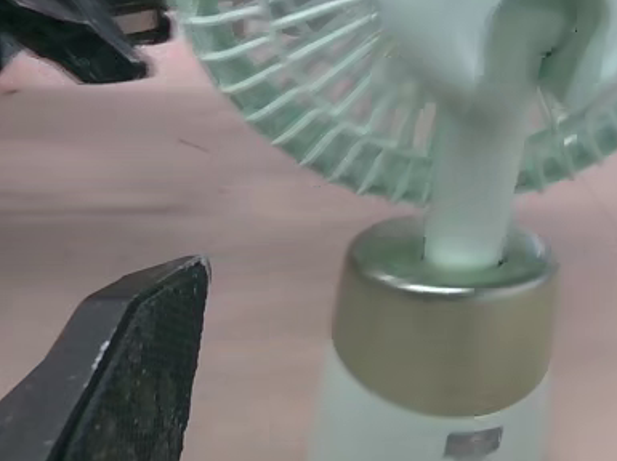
Point (77, 370) lies at roughly 2.6 inches from the camera.
Point (508, 386) lies at roughly 6.0 inches from the camera.
Point (180, 287) lies at roughly 3.6 inches from the camera.
Point (181, 352) lies at roughly 3.5 inches from the camera.
Point (258, 58) lies at roughly 5.3 inches from the camera.
Point (140, 293) lies at roughly 3.1 inches from the camera.
The camera sees point (473, 205) at a depth of 5.5 inches.
Point (77, 370) and point (473, 205) sit about 3.9 inches from each other.
